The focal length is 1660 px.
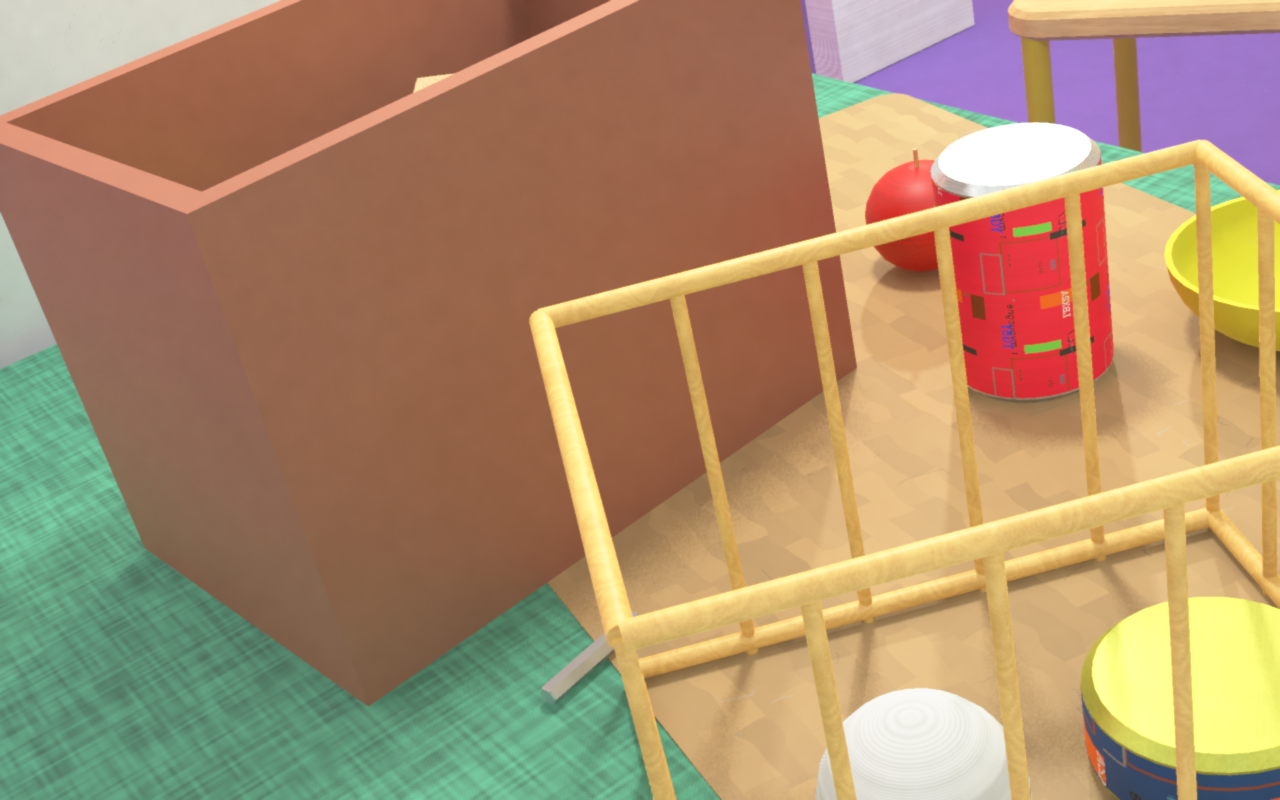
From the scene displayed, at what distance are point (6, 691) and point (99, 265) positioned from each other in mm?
207

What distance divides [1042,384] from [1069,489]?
0.227 feet

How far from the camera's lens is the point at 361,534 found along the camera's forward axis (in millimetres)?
643

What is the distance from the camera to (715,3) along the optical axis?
69.4 cm

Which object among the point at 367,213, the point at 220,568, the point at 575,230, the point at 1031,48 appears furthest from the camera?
the point at 1031,48

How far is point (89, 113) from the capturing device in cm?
72.0

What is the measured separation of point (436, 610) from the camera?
678 millimetres

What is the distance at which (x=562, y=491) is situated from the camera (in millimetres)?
708

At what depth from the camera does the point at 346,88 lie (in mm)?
802

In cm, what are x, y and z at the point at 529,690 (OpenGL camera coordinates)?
(-4.4, -11.5, -65.7)

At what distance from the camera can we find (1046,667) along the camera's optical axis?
23.92 inches

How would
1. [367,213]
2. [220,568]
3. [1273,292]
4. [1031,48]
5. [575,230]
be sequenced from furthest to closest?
[1031,48], [220,568], [575,230], [367,213], [1273,292]

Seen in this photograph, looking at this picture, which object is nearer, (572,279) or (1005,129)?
(572,279)

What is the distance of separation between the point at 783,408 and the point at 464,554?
0.188 metres

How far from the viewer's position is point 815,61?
2.881m

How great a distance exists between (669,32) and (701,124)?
0.146 ft

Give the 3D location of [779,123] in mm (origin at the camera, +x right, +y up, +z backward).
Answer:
(62, 123, -739)

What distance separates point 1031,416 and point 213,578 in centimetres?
37.7

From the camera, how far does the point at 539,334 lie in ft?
1.806

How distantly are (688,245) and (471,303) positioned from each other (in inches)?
4.58

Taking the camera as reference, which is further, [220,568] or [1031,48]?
[1031,48]

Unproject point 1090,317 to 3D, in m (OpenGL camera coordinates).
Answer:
(0.202, 0.037, -0.742)
